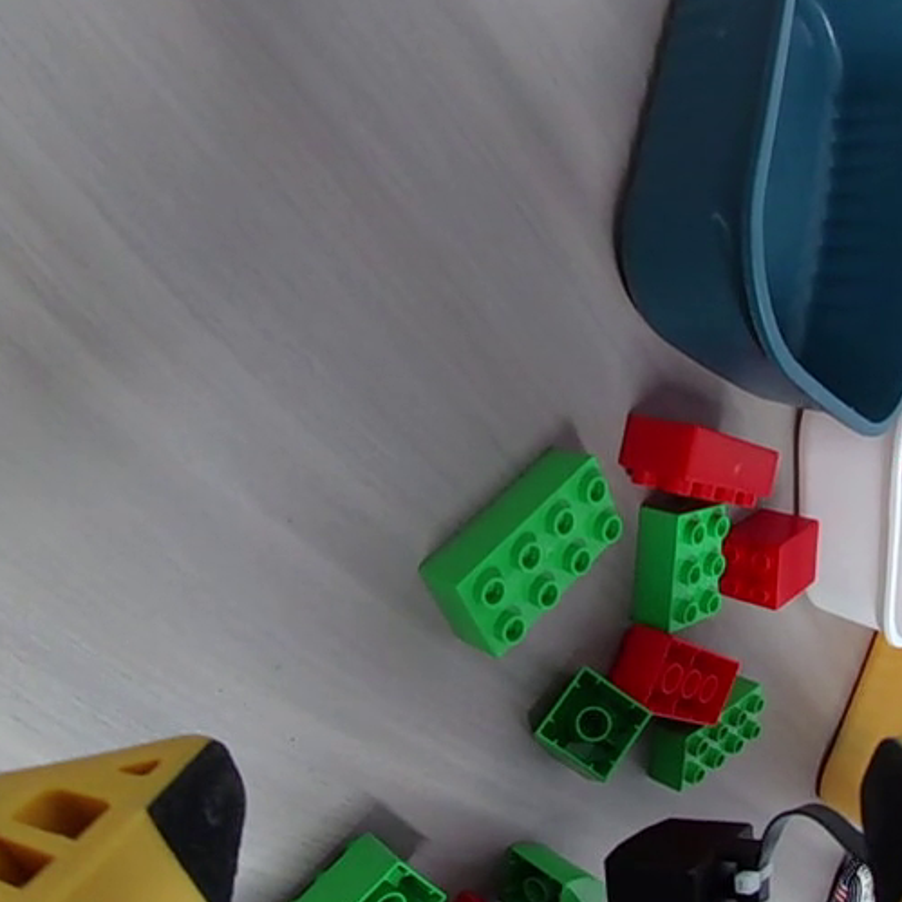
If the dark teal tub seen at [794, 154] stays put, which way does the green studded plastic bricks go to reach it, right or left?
right

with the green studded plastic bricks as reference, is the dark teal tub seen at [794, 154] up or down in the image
up

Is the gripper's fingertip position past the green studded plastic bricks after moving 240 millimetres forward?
Yep.

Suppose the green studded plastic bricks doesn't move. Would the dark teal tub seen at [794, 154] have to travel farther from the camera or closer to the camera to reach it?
closer

